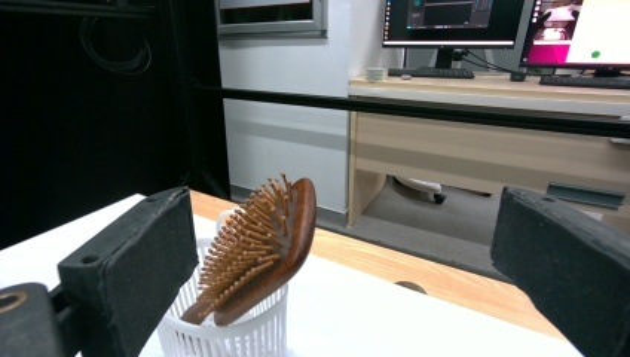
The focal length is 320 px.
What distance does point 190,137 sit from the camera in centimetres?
155.7

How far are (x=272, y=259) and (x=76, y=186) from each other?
4.961 feet

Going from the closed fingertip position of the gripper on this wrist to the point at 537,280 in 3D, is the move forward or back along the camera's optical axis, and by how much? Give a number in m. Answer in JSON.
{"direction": "back", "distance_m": 0.035}

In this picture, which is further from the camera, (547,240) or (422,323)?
(422,323)

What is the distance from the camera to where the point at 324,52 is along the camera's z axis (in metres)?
1.381

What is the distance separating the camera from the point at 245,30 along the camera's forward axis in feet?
5.060

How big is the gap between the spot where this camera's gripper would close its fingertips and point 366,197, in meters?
1.713

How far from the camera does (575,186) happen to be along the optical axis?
1.141 meters

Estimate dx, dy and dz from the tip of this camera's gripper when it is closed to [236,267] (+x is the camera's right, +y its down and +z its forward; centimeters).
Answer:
(-5.8, 5.0, 9.4)

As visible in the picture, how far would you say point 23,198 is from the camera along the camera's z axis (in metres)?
1.196

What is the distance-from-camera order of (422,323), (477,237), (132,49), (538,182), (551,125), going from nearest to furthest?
(422,323), (551,125), (538,182), (132,49), (477,237)

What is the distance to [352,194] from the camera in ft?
5.268

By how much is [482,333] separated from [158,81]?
1630 mm

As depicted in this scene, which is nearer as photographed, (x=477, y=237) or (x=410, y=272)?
(x=410, y=272)

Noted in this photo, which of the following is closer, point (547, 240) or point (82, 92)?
point (547, 240)

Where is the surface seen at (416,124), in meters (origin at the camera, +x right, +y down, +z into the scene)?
(0.427, -0.224, 1.342)

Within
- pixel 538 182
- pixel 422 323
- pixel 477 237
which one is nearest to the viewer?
pixel 422 323

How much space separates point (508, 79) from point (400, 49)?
753 millimetres

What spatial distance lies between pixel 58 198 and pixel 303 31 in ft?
4.023

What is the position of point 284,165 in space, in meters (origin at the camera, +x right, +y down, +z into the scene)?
(-0.157, -0.065, 1.714)

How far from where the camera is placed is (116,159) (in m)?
1.464

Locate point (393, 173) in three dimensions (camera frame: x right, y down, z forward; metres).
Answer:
(0.364, -0.023, 1.494)

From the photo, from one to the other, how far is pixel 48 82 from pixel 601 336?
5.183 feet

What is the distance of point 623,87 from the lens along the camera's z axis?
1.099 meters

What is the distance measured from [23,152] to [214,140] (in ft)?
2.439

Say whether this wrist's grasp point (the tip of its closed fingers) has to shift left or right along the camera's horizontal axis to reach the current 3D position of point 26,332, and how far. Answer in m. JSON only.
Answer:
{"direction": "left", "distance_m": 0.052}

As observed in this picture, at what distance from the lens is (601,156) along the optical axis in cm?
107.0
